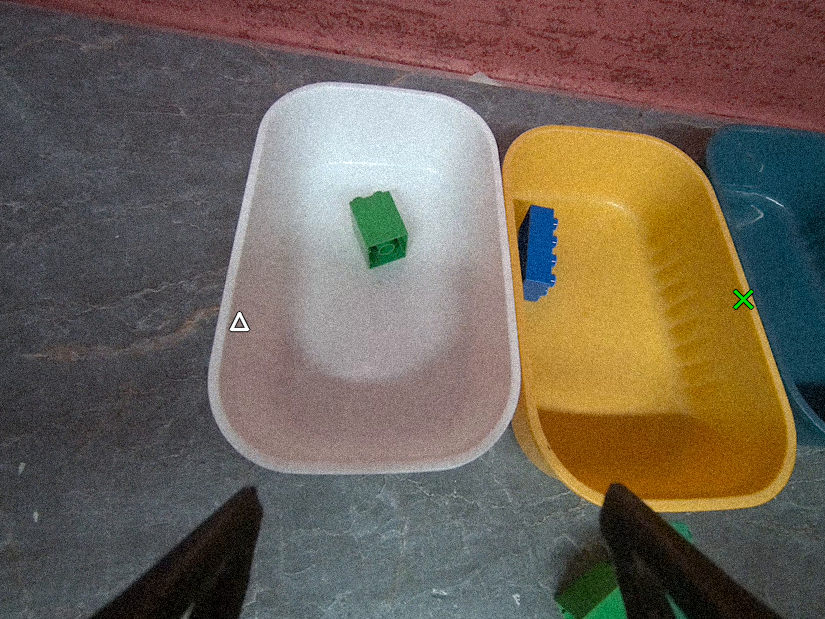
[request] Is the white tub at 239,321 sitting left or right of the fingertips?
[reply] Left
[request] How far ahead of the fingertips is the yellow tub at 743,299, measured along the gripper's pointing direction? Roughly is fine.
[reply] 0.14 m
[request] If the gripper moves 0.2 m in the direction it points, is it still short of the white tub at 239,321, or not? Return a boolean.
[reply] False
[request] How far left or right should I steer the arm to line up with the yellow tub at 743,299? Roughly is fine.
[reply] 0.21 m to the right
